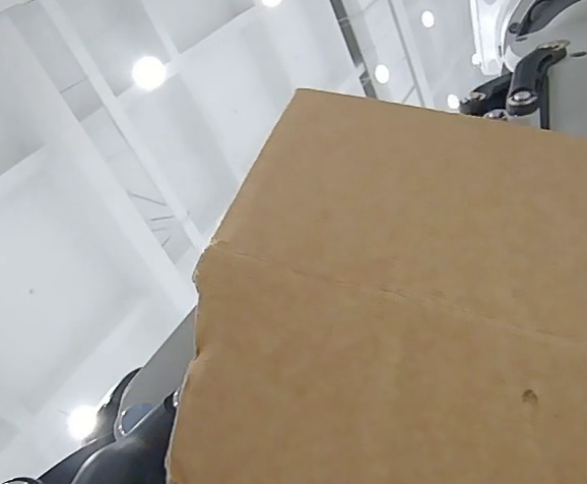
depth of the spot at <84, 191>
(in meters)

3.645 m

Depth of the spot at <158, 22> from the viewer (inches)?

163.4 in

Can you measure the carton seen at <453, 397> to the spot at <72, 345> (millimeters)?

4005 mm

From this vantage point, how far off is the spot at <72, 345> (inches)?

140.7 in

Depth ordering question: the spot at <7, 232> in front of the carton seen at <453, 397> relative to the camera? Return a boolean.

False

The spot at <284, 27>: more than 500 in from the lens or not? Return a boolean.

False

